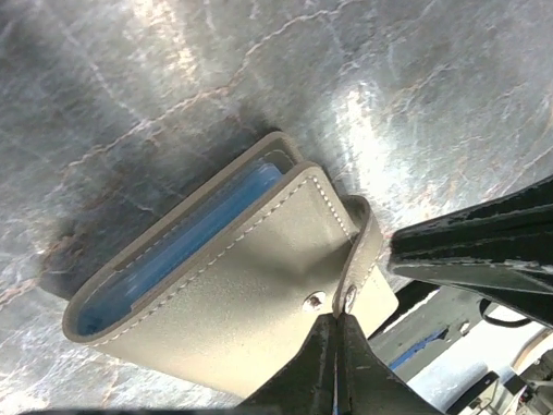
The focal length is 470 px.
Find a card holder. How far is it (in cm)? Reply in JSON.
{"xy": [201, 304], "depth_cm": 12.2}
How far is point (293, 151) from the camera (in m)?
0.127
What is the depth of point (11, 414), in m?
0.138
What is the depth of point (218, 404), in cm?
21.4
